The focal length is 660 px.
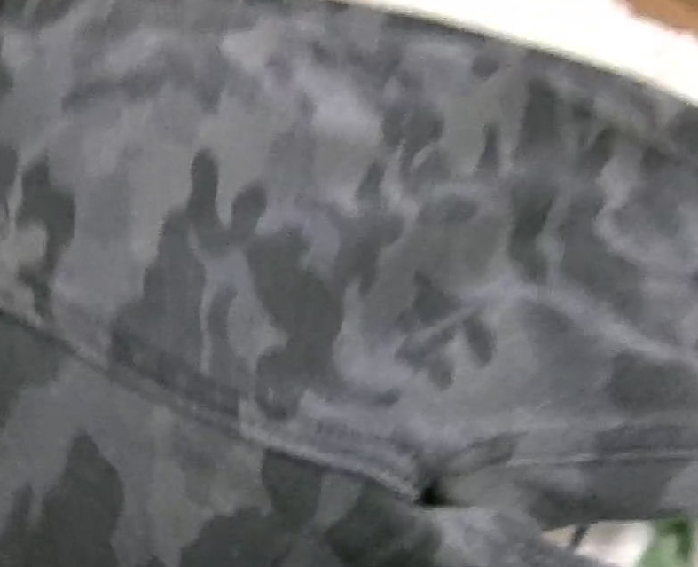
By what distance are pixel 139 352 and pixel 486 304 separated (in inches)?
5.18

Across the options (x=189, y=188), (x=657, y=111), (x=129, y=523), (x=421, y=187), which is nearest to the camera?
(x=129, y=523)

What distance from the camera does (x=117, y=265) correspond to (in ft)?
0.618

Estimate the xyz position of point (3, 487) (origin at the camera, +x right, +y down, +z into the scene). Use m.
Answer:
(-0.094, 0.050, 0.152)

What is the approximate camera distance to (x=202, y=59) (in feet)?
0.834

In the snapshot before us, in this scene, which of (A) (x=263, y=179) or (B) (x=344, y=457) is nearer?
(B) (x=344, y=457)

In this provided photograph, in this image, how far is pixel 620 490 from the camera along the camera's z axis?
0.204 meters

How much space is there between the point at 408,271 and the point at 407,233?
0.067 ft

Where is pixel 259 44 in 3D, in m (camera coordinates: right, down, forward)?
(-0.042, -0.110, 0.285)

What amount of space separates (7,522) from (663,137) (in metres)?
0.370

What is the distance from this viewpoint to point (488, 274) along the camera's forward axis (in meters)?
0.261

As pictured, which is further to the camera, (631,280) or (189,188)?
(631,280)

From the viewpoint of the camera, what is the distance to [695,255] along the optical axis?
299 millimetres

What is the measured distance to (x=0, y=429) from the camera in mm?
158

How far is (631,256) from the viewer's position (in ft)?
0.953

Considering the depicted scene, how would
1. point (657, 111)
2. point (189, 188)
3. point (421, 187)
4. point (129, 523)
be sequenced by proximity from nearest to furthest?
point (129, 523)
point (189, 188)
point (421, 187)
point (657, 111)

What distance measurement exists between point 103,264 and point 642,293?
0.735ft

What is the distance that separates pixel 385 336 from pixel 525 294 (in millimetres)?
74

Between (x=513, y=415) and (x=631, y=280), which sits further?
(x=631, y=280)

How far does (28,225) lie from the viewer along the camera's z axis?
0.186 meters

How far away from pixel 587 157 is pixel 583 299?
103mm

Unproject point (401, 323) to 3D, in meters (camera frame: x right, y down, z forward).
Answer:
(0.018, 0.013, 0.222)

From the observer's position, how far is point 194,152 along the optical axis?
221mm
